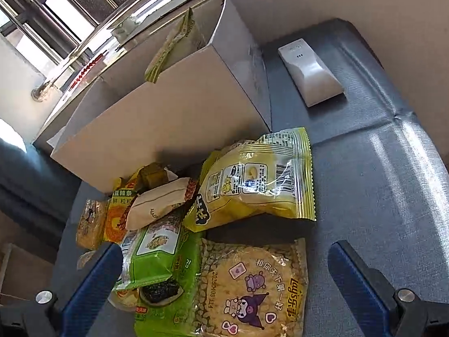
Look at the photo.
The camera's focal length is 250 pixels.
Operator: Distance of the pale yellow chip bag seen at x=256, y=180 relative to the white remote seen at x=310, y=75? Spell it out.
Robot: One hundred forty-four millimetres.
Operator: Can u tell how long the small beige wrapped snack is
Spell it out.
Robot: Seventy-six millimetres.
